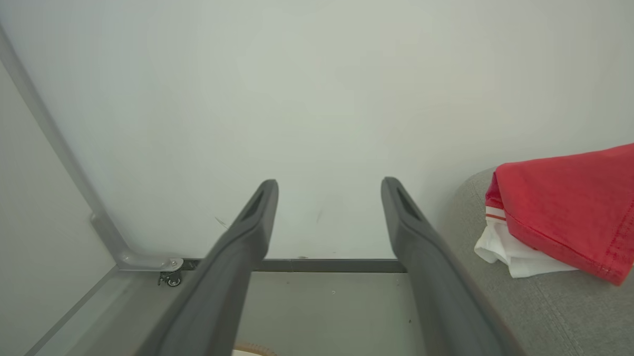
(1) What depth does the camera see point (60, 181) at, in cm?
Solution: 61.0cm
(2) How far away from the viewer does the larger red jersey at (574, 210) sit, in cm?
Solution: 21.3cm
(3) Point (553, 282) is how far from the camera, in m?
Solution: 0.238m
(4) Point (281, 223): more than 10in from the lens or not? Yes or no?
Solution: yes
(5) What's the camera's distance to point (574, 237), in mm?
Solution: 209mm
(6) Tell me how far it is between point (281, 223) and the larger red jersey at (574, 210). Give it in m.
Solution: 0.535m
